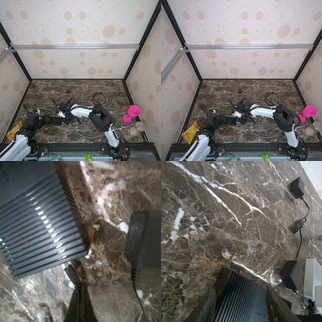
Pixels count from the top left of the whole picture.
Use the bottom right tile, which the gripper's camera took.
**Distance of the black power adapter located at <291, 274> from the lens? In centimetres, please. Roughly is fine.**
18 cm

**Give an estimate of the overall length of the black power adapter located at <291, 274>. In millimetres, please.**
61 mm

